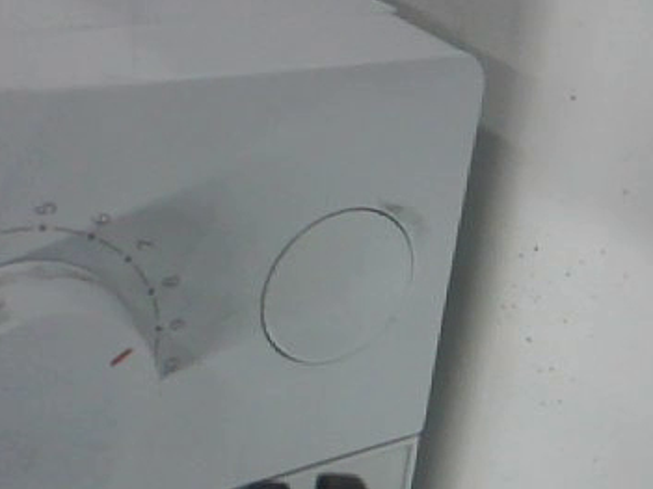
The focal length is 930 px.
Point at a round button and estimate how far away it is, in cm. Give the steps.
Location: (337, 285)
Edge pixels: (275, 348), (398, 225)
Size in the image = sqrt((398 - 275)^2 + (348 - 225)^2) = 174 px
Real size: about 3.5 cm
Depth = focal length * real size / size in the image = 930 * 3.5 / 174 = 18.7 cm
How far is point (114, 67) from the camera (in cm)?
15.7
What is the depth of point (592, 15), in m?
0.177
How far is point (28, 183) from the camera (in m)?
0.148
